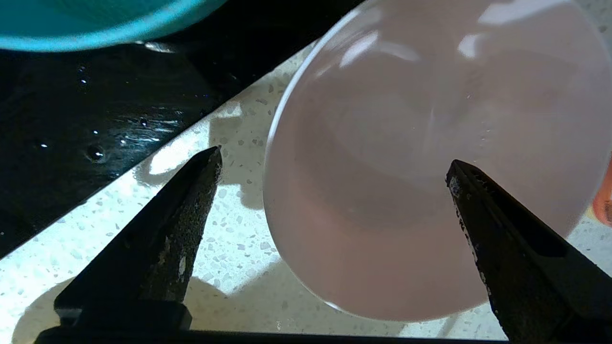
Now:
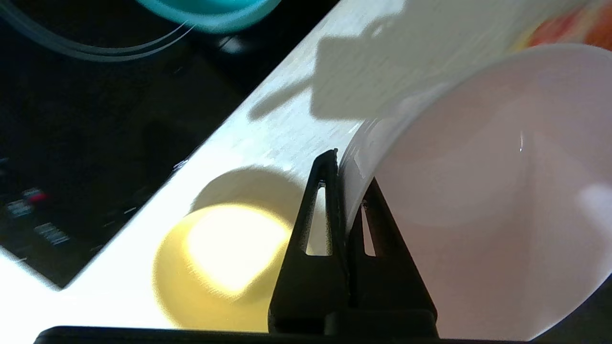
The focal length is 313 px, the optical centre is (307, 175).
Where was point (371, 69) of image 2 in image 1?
[376, 137]
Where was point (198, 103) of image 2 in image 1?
[41, 155]
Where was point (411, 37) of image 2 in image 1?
[448, 99]
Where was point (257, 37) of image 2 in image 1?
[180, 50]
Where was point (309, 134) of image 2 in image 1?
[255, 226]
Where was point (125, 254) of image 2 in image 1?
out of view
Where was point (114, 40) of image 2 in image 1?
out of view
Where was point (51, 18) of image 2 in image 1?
out of view
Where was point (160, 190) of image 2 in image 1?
out of view
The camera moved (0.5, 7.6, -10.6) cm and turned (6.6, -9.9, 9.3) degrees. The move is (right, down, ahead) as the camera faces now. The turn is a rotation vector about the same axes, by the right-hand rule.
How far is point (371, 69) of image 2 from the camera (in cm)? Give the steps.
In image 1: (376, 137)
Lens distortion: small
With the camera's turn undone = (376, 137) rotated by (-6.6, 9.9, -9.3) degrees = (430, 157)
Disparity in y = 157 − 69 = 88 px
Pixels from centre = 157 − 175 = -18 px
Depth = (focal length × move down − pixels from centre × move ahead) ÷ disparity = (313 × 7.6 − (-18) × (-10.6)) ÷ 88 = (2378.8 − 190.8) ÷ 88 = 2188 ÷ 88 = 24.9 cm
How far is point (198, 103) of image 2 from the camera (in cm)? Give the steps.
In image 1: (41, 155)
Lens distortion: small
With the camera's turn undone = (41, 155) rotated by (-6.6, 9.9, -9.3) degrees = (124, 226)
Disparity in y = 226 − 103 = 123 px
Pixels from centre = 226 − 175 = 51 px
Depth = (focal length × move down − pixels from centre × move ahead) ÷ disparity = (313 × 7.6 − 51 × (-10.6)) ÷ 123 = (2378.8 − (-540.6)) ÷ 123 = 2919.4 ÷ 123 = 23.7 cm
